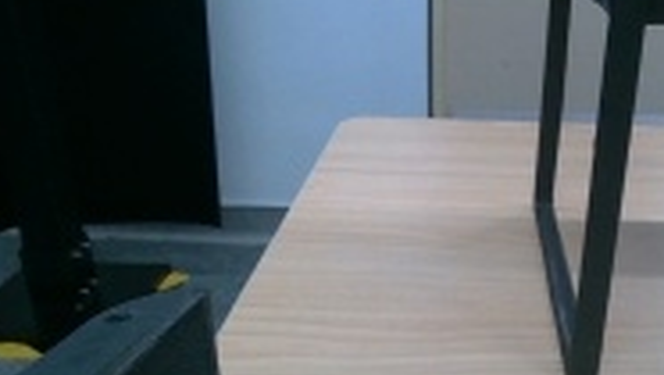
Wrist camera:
how far is it the surface at (83, 73) to the surface at (26, 251)
Measure in feet. Roughly is fine. Leave out the unit.
1
I'd like the distance from the camera to the surface at (166, 166). Measure in feet. Roughly is fine. Leave out the unit.
6
Tell me how far into the scene the surface at (301, 73) sits, measured from the camera. Measure in feet. Roughly is fine. Leave out the unit.
6
Find the distance between the surface at (487, 358) and the camera. Measure in feet. Roughly is fine. Leave out the unit.
1
